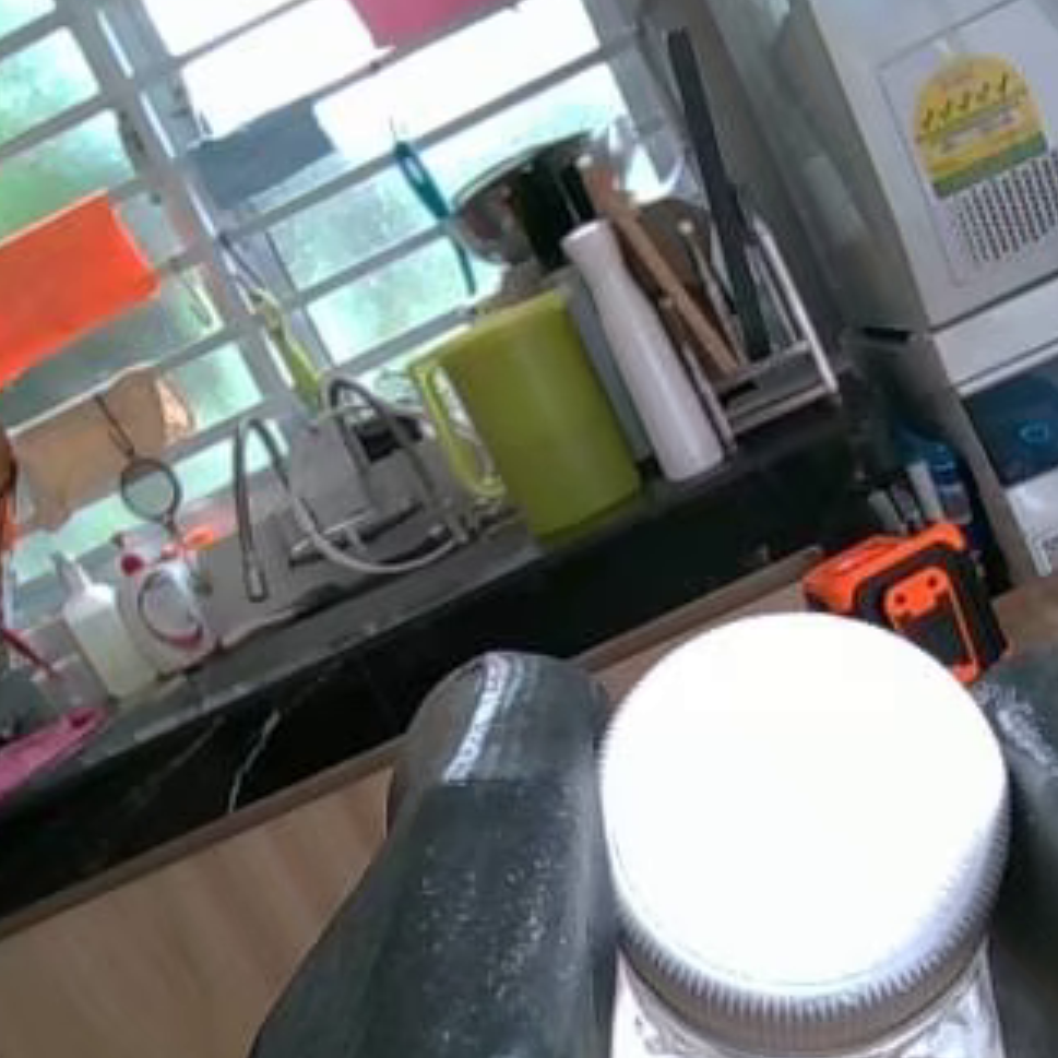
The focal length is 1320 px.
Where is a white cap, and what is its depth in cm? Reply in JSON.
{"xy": [804, 774], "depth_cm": 8.5}
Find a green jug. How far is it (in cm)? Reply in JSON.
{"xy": [522, 368], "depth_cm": 113.9}
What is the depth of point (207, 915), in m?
1.154
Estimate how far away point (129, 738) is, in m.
1.176
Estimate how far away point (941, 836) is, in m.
0.083
